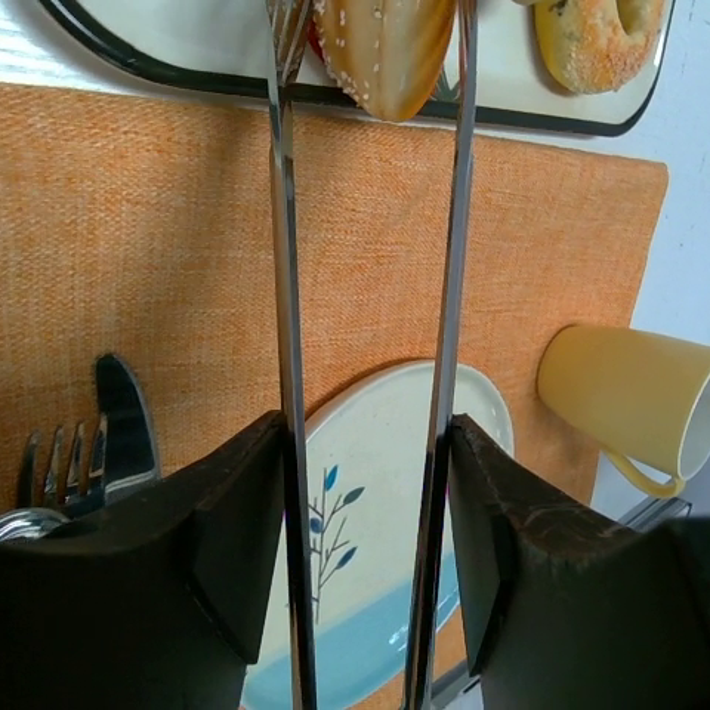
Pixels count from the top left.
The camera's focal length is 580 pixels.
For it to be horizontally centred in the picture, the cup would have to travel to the left.
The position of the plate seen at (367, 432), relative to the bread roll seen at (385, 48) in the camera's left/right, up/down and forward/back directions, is 0.4 inches left, 5.1 inches down and 4.1 inches forward.
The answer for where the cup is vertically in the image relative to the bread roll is down.
